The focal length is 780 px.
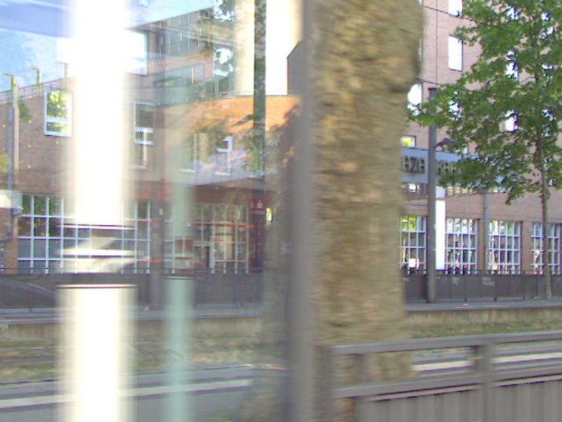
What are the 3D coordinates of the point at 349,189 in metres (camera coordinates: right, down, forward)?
(0.40, -0.13, 4.89)

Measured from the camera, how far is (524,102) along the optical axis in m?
25.8

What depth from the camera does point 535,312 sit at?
21751 millimetres

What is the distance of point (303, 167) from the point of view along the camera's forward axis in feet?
8.08

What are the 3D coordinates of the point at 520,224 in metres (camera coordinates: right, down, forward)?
(13.68, 0.81, 47.63)

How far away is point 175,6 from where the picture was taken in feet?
9.89

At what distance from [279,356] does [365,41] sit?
1943mm

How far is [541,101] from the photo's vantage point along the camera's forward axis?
23.5 meters

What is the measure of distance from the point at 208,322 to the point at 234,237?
19.3 m

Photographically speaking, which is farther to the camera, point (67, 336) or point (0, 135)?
point (0, 135)

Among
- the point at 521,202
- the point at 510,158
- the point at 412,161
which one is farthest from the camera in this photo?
the point at 521,202

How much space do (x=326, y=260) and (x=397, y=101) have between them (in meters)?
1.06

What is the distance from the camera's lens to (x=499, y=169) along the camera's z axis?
2817 centimetres

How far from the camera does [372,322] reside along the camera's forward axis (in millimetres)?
4979

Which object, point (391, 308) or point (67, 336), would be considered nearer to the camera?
point (391, 308)

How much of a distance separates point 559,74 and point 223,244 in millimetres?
15385

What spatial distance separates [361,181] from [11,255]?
25.4m

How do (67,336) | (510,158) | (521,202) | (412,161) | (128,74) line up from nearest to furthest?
1. (128,74)
2. (67,336)
3. (510,158)
4. (412,161)
5. (521,202)

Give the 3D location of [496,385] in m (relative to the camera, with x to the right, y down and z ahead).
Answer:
(1.98, 1.57, 7.54)

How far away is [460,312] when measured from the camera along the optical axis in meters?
20.3

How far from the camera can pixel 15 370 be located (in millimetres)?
9472

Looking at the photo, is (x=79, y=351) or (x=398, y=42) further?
(x=79, y=351)

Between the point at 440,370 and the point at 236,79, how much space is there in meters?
13.5
